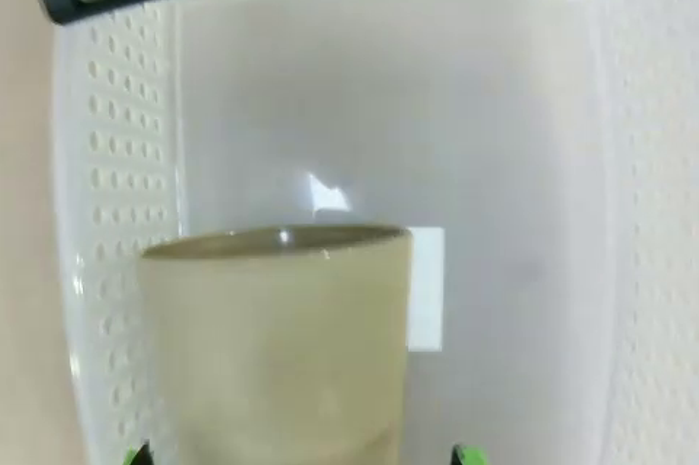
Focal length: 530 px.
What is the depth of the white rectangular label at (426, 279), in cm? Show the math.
Real size ≈ 5.2 cm
Edge pixels: (424, 351), (428, 229)
Size in the image = √((428 - 424)² + (351 - 229)²) = 122 px
Distance from the camera = focal length · real size / size in the image = 530 · 5.2 / 122 = 22.6 cm
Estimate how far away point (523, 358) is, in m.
0.21
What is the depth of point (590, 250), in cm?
20.7
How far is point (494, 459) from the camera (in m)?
0.22
